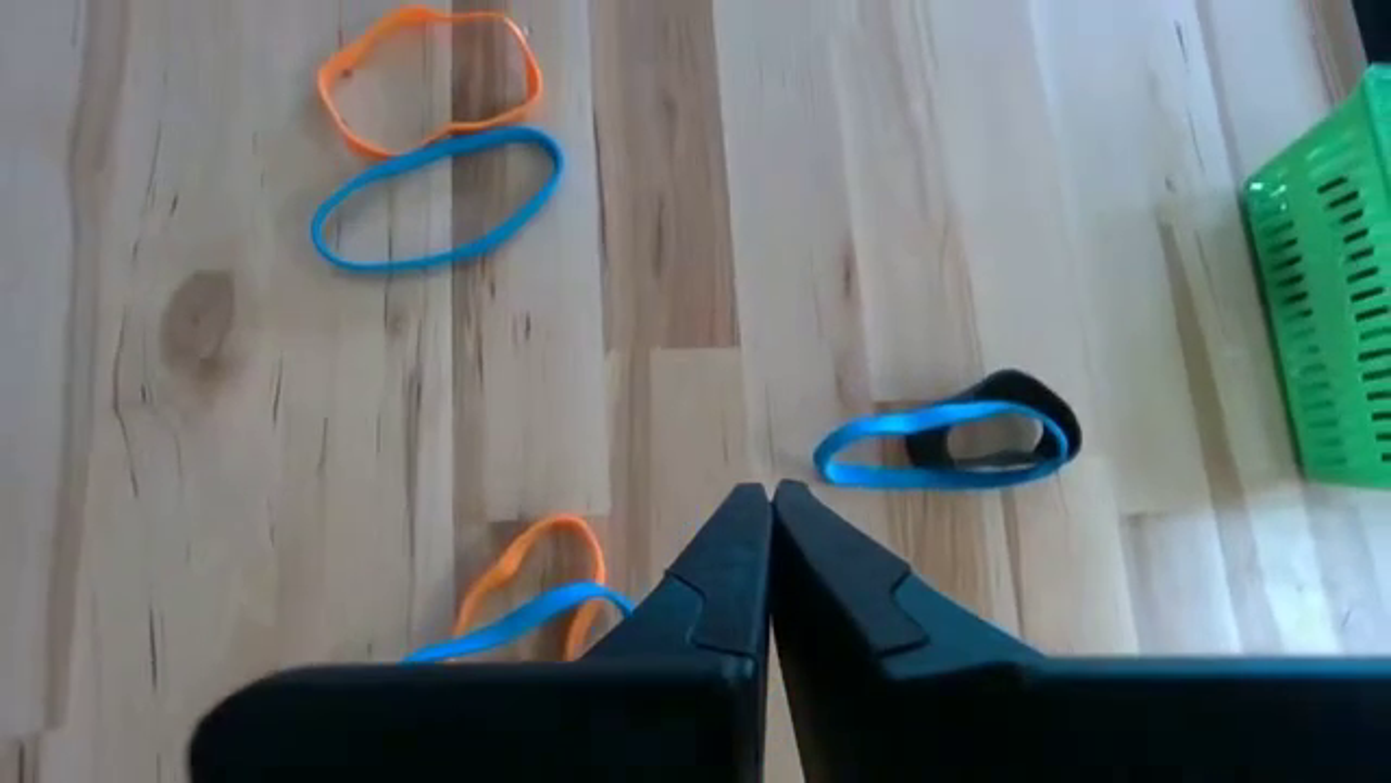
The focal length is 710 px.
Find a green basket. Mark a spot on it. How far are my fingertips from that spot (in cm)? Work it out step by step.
Where the fingertips would meet: pixel (778, 510), depth ≈ 10.9 cm
Green basket: pixel (1316, 196), depth ≈ 25.9 cm
Ahead = object depth - fingertip depth = 25.9 - 10.9 = 15.0 cm
Right of the fingertips ≈ 21.4 cm
Down from the fingertips ≈ -9.0 cm
Distance = √(ahead² + right² + down²) = √(15.0² + 21.4² + (-9.0)²) = 27.6 cm
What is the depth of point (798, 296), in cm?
23.5
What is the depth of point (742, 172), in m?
0.238
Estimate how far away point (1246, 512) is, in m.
0.262
